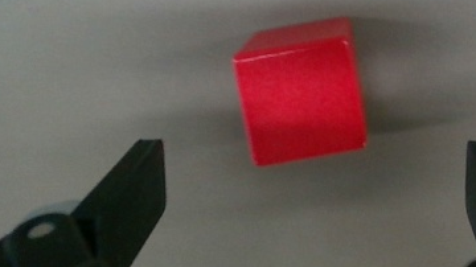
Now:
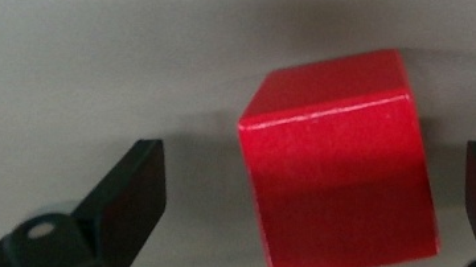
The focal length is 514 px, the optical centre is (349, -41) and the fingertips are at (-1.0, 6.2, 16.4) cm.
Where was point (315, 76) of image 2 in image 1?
[286, 32]
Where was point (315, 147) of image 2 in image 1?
[284, 75]
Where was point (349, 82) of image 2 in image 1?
[309, 34]
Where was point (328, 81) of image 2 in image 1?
[296, 35]
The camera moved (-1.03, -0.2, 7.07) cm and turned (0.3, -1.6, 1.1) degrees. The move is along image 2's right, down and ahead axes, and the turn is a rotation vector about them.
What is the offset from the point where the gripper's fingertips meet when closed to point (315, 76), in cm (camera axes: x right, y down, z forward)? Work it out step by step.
Same point in image 1: (286, 32)
Lens distortion: small
Corrected for the turn = (286, 32) rotated by (-0.3, 1.6, -1.1) degrees = (302, 36)
Parallax in y = 36 - 76 = -40 px
Pixels from centre = 36 - (-41) = 77 px
Depth = (focal length × move down - pixels from centre × move ahead) / parallax = (514 × (-0.2) - 77 × 7.07) / (-40) = (-102.8 - 544.39) / (-40) = -647.19 / (-40) = 16.2 cm
Right of the camera = (x - centre x) × depth / focal length = (315 - 349) × 16.2 / 514 = -1.1 cm
Down from the camera = (y - centre y) × depth / focal length = (76 - (-41)) × 16.2 / 514 = 3.7 cm
Offset = (right, down, depth) - fingertips = (-1.1, 3.7, 16.2) - (-1.0, 6.2, 16.4) = (-0.1, -2.5, -0.2) cm
Is that point where the fingertips would close? no
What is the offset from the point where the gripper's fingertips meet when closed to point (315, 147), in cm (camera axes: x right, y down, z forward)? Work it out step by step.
Same point in image 1: (284, 75)
Lens distortion: small
Corrected for the turn = (284, 75) rotated by (-0.3, 1.6, -1.1) degrees = (301, 79)
Parallax in y = 79 - 147 = -68 px
Pixels from centre = 79 - (-41) = 120 px
Depth = (focal length × move down - pixels from centre × move ahead) / parallax = (514 × (-0.2) - 120 × 7.07) / (-68) = (-102.8 - 848.4) / (-68) = -951.2 / (-68) = 14.0 cm
Right of the camera = (x - centre x) × depth / focal length = (315 - 349) × 14.0 / 514 = -0.9 cm
Down from the camera = (y - centre y) × depth / focal length = (147 - (-41)) × 14.0 / 514 = 5.1 cm
Offset = (right, down, depth) - fingertips = (-0.9, 5.1, 14.0) - (-1.0, 6.2, 16.4) = (0.1, -1.1, -2.4) cm
Is that point where the fingertips would close? maybe
